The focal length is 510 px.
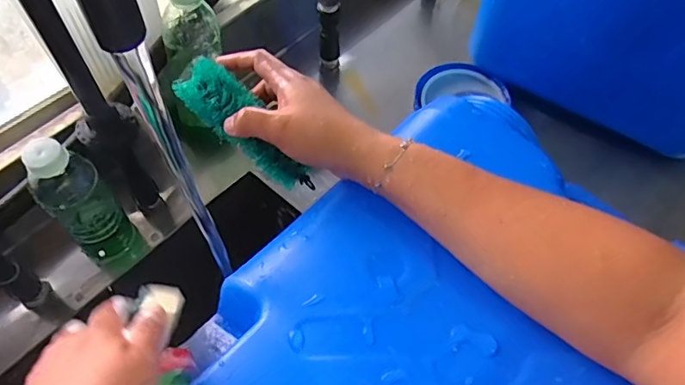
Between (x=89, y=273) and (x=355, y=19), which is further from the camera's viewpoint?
(x=355, y=19)

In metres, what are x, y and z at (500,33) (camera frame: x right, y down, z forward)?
(0.195, -0.196, 0.625)

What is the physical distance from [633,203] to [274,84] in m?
0.479

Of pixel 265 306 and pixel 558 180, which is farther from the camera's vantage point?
pixel 558 180

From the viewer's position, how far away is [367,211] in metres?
0.382

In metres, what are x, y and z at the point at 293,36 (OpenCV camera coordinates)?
(-0.072, -0.233, 0.754)

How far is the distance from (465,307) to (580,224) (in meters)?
0.095

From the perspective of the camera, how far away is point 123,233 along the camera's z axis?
0.568m

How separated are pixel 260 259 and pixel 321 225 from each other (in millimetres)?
52

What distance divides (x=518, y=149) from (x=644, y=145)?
0.288m

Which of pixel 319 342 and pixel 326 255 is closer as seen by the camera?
pixel 319 342

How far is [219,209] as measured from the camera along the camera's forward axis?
2.220ft

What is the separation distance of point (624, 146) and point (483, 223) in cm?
40.4

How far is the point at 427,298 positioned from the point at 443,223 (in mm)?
55

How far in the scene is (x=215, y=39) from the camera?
1.744 ft

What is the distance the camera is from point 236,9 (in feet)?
2.087

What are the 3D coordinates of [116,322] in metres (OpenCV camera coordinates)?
(-0.139, 0.080, 0.312)

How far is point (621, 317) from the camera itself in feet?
0.960

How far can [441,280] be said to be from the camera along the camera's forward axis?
361 mm

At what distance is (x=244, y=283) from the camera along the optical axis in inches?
14.37

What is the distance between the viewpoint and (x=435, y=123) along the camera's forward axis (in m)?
0.441

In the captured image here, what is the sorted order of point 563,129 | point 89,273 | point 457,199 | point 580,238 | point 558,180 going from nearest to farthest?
point 580,238 → point 457,199 → point 558,180 → point 89,273 → point 563,129

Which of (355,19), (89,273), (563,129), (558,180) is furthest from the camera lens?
(355,19)
